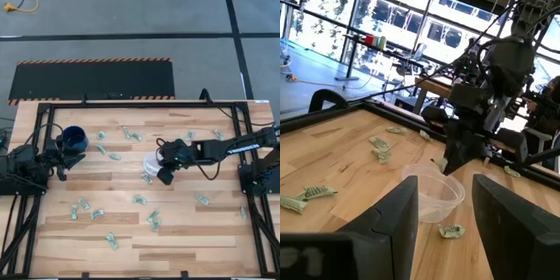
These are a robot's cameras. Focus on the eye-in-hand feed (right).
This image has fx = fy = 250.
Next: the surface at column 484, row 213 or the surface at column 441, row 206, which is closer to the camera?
Of the surface at column 441, row 206 and the surface at column 484, row 213, the one nearer the lens is the surface at column 484, row 213.
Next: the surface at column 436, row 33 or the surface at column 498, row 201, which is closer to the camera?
Of the surface at column 498, row 201 and the surface at column 436, row 33, the one nearer the lens is the surface at column 498, row 201.
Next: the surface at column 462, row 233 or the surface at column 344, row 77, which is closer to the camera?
Of the surface at column 344, row 77 and the surface at column 462, row 233, the one nearer the lens is the surface at column 462, row 233.
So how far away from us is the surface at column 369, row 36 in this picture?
The surface at column 369, row 36 sits 409.7 centimeters from the camera.
